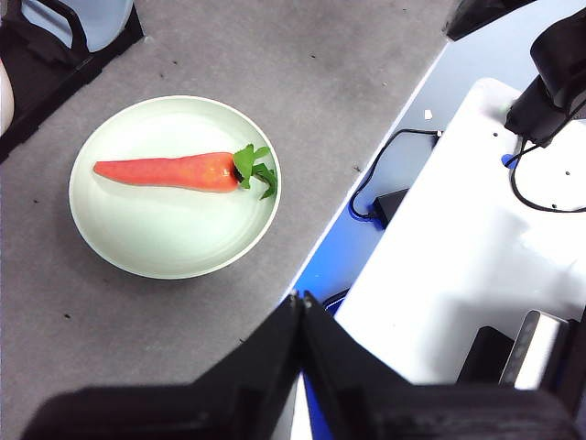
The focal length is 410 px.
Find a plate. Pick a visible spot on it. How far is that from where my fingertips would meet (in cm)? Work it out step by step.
Where the fingertips would meet: at (299, 304), depth ≈ 13.3 cm
Plate: at (166, 234), depth ≈ 40.9 cm
Forward = object depth - fingertip depth = 40.9 - 13.3 = 27.6 cm
Right of the fingertips ≈ -13.1 cm
Down from the fingertips ≈ -1.3 cm
Total distance = √(forward² + right² + down²) = √(27.6² + (-13.1)² + (-1.3)²) = 30.6 cm
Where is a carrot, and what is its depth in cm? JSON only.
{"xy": [169, 170], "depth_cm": 40.3}
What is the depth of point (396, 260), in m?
0.43
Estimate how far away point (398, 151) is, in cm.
133.2
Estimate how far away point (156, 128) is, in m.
0.45
